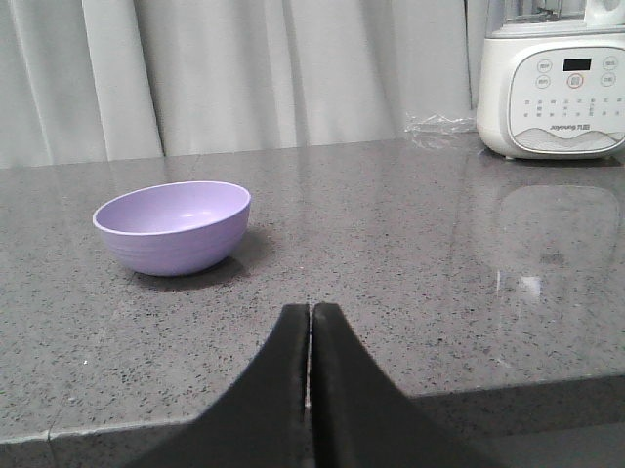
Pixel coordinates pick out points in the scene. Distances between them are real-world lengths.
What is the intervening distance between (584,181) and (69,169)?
76.0 centimetres

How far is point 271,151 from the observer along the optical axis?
853mm

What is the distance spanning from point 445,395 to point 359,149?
584 mm

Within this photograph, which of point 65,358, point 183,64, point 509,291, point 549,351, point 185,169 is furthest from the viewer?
point 183,64

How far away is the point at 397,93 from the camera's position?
877 mm

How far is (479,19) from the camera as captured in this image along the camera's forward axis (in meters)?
0.818

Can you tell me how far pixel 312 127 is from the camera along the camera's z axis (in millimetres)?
877

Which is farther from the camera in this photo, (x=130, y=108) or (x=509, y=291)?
(x=130, y=108)

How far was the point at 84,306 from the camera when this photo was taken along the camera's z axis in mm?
387

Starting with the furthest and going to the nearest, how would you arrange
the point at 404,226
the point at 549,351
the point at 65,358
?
the point at 404,226, the point at 65,358, the point at 549,351

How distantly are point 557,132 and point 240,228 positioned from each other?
447mm

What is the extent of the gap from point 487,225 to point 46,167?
2.362 ft

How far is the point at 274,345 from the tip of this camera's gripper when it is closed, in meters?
0.028

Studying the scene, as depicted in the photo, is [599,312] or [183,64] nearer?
[599,312]

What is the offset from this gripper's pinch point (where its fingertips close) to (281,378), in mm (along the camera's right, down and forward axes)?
(-5, -3, -38)

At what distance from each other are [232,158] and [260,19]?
0.774 ft

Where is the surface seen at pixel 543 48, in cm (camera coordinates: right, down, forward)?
(28.5, -21.1, 60.2)

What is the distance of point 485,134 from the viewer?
0.700m

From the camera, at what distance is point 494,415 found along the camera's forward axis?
0.286 m

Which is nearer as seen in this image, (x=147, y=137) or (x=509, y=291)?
(x=509, y=291)

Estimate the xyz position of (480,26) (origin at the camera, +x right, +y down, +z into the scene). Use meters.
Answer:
(0.285, -0.326, 0.824)

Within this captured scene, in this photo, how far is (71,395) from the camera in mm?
292

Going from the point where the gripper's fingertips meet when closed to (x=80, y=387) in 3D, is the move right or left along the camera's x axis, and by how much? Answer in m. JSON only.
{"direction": "left", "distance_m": 0.140}

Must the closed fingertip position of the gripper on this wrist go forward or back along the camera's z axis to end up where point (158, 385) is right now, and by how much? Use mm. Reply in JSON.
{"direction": "forward", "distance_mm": 176}

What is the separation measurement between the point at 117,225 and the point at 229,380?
0.213 m

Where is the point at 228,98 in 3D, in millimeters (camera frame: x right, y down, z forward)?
(-144, -209, 842)

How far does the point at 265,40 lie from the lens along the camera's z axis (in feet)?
2.697
